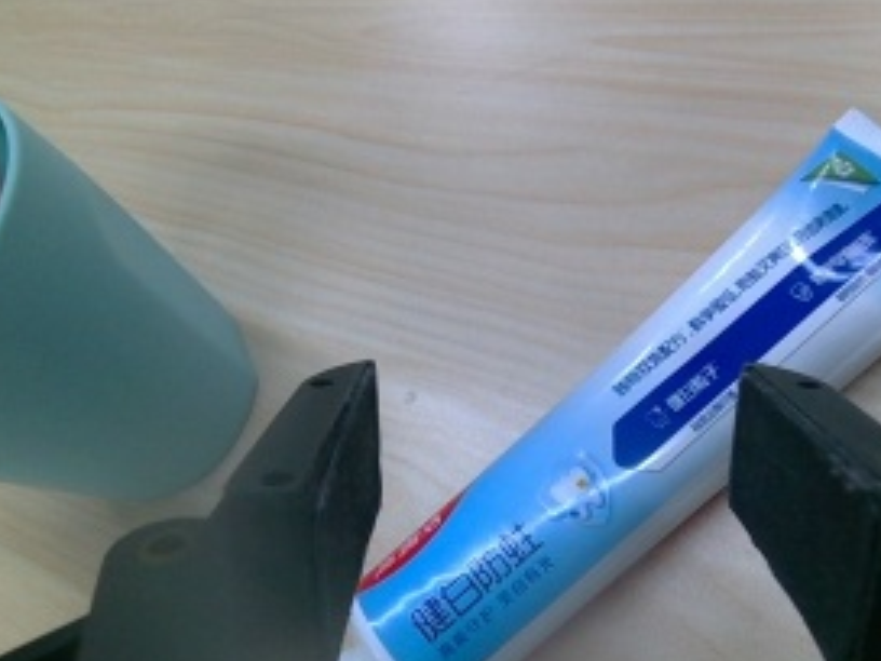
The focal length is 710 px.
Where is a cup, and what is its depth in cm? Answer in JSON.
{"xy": [30, 361], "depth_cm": 15.1}
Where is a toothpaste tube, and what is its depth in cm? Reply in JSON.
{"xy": [879, 231], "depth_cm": 17.4}
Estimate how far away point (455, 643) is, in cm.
14.8
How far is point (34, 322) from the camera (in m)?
0.148
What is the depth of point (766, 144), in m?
0.212
